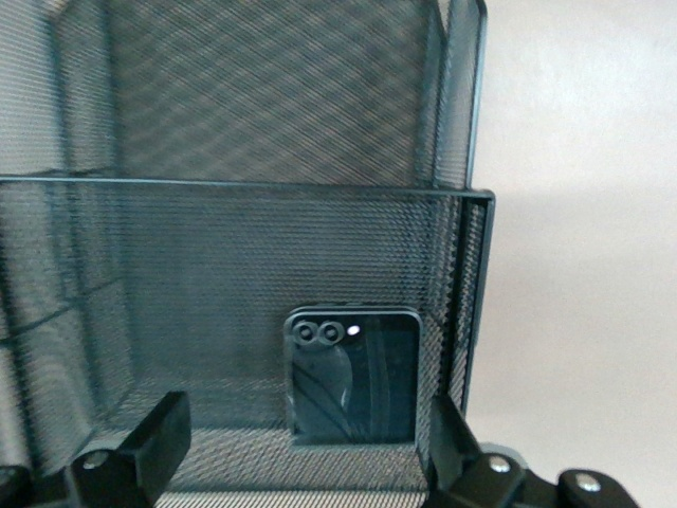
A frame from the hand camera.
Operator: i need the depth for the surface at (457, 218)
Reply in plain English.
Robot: Maybe 8.4 in.
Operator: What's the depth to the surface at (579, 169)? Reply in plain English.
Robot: The camera is 13.6 in from the surface at (579, 169).
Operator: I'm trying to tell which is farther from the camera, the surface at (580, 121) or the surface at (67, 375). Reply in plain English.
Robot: The surface at (580, 121) is further.
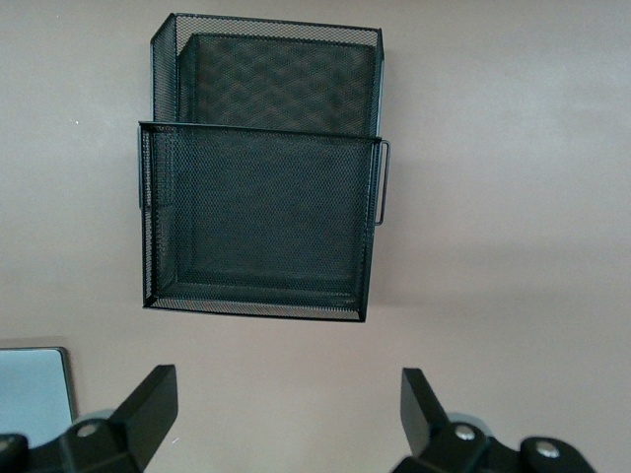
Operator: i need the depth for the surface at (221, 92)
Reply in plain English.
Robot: Maybe 20.5 in.
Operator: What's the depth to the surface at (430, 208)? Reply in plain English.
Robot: The camera is 21.7 in from the surface at (430, 208).
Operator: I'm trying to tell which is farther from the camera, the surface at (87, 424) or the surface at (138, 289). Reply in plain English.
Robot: The surface at (138, 289) is further.
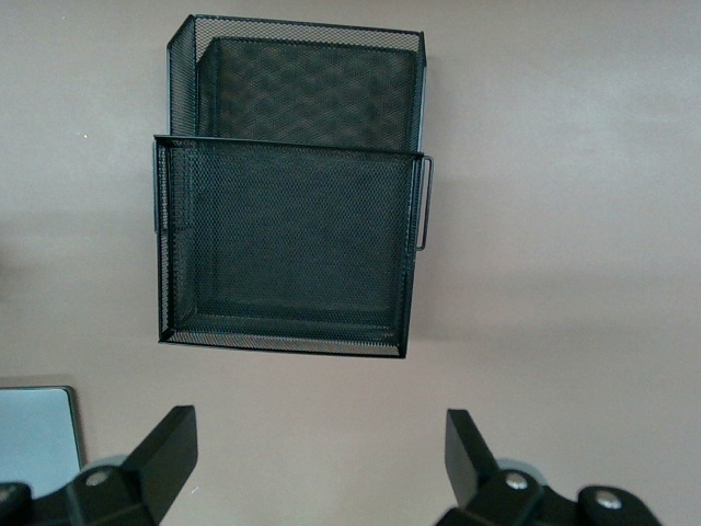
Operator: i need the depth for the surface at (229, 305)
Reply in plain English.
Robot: Maybe 21.6 in.
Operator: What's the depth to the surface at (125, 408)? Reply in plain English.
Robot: The camera is 23.4 in from the surface at (125, 408).
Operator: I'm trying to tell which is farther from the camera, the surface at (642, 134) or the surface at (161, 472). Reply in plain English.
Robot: The surface at (642, 134) is further.
